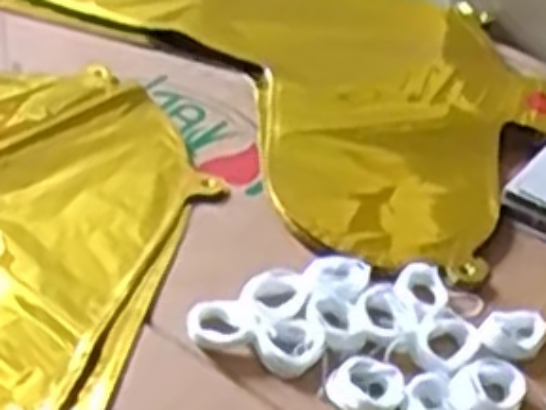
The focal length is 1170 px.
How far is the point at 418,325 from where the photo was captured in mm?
505

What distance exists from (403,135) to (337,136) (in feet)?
0.118

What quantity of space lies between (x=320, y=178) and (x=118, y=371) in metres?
0.164

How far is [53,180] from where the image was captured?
562 mm

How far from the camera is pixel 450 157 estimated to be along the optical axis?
1.990 ft

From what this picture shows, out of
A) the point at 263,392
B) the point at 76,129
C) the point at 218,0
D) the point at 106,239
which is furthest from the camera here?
the point at 218,0

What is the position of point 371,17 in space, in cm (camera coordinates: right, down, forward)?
(6.1, -11.6, 72.2)

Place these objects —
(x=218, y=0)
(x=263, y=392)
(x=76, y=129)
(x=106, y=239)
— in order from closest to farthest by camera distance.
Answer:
(x=263, y=392) < (x=106, y=239) < (x=76, y=129) < (x=218, y=0)

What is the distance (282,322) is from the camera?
49.7 centimetres

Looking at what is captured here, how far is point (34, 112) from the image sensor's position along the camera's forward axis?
60.7 cm

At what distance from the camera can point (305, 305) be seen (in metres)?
0.506

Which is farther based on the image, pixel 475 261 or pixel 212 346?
pixel 475 261

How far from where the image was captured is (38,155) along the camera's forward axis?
575mm

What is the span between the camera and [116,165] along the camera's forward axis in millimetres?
577

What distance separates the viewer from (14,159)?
56.9cm

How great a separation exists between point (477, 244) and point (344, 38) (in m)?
0.182

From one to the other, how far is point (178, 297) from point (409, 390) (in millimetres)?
110

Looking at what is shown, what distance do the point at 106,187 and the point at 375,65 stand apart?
18.6 centimetres

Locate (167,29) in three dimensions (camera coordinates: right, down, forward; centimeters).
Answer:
(-6.2, -10.4, 68.8)

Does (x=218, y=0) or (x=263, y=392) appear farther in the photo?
(x=218, y=0)

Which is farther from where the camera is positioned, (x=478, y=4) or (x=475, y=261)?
(x=478, y=4)

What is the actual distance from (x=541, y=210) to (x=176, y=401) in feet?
0.710
